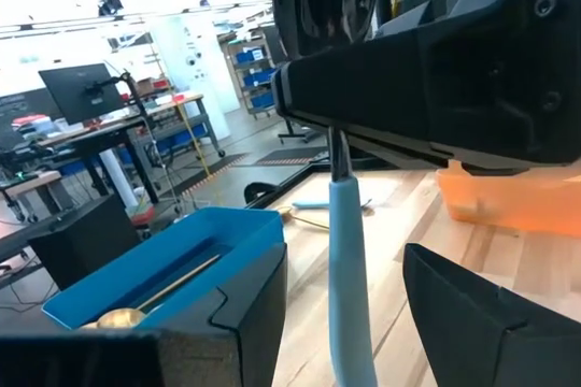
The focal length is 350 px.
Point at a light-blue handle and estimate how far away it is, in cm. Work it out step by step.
Pixel: (349, 282)
Endpoints: (329, 259), (364, 255)
Size in the image = √((364 − 329)² + (259 − 255)²) = 35 px
Physical size ≈ 1.1 cm
Depth = focal length × physical size ÷ size in the image = 350 × 1.1 ÷ 35 = 11.0 cm
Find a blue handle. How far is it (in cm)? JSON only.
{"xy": [342, 210], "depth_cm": 10.1}
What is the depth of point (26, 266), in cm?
270.5
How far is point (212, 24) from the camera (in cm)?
542.4
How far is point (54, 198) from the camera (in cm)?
265.0
